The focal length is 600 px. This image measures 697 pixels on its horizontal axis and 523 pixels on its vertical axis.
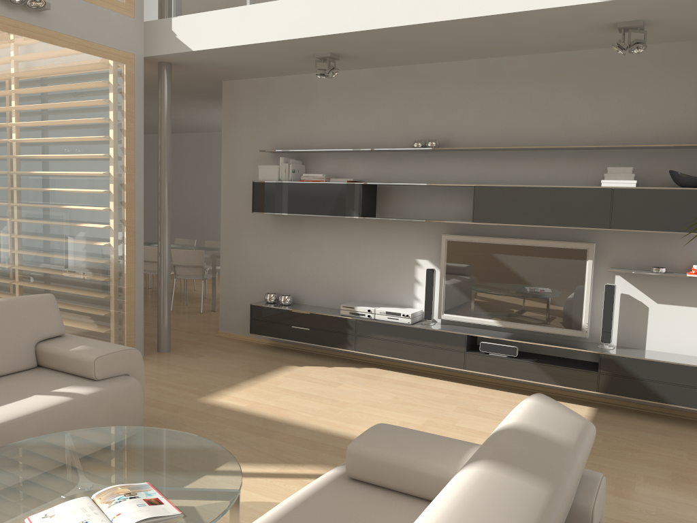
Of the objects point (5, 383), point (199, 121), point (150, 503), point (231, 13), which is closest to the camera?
point (150, 503)

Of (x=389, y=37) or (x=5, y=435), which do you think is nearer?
(x=5, y=435)

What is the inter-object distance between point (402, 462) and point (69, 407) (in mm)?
1888

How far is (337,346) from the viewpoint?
5.50 m

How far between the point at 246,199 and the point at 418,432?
426 centimetres

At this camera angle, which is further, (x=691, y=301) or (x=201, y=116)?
(x=201, y=116)

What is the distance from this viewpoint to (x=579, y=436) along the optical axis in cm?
189

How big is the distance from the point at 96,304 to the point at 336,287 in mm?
2135

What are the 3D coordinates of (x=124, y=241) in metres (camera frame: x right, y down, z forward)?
(-1.96, -0.18, 5.30)

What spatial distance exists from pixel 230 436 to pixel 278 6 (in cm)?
316

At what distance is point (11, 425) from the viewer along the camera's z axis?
2.86 metres

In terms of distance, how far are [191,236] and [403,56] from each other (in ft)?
25.3

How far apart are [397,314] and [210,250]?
3962 millimetres

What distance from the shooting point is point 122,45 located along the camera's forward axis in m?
5.12

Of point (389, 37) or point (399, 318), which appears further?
point (399, 318)

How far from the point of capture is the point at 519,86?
485 centimetres

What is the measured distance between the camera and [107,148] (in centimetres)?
507

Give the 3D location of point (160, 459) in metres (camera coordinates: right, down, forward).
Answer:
(-0.80, 0.84, 2.58)

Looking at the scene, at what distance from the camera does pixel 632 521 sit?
291 cm

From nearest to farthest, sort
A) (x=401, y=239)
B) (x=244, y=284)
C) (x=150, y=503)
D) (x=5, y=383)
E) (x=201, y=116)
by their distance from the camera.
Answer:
(x=150, y=503), (x=5, y=383), (x=401, y=239), (x=244, y=284), (x=201, y=116)

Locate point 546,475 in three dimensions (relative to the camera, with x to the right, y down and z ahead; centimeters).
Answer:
(52, 56, 157)

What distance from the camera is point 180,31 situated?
510cm

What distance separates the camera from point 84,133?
4870 millimetres
